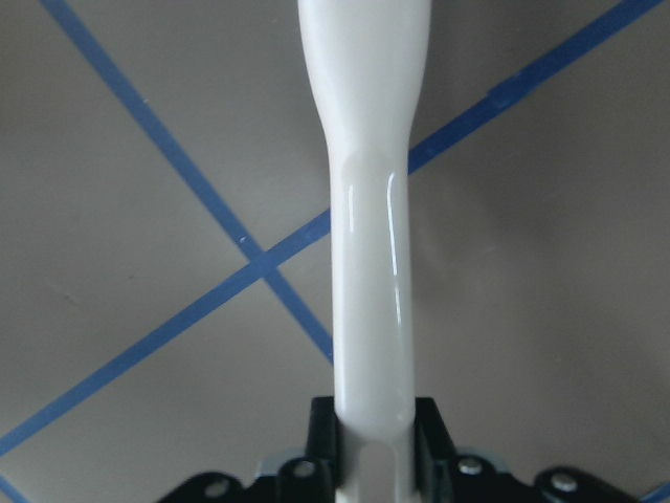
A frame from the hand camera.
1. Please identify which of the point at (376, 309) and the point at (640, 409) is nearest the camera.
the point at (376, 309)
2. How far does the point at (221, 178) lie from the point of view of this shot?
roughly 239 mm
3. What is the true 3D distance from the point at (417, 455) to the point at (221, 178)?
roughly 158 mm
4. Find the distance between the point at (417, 455) and the camera.
roughly 143 mm
5. Is the point at (391, 90) further back in the scene than the point at (559, 59)?
no
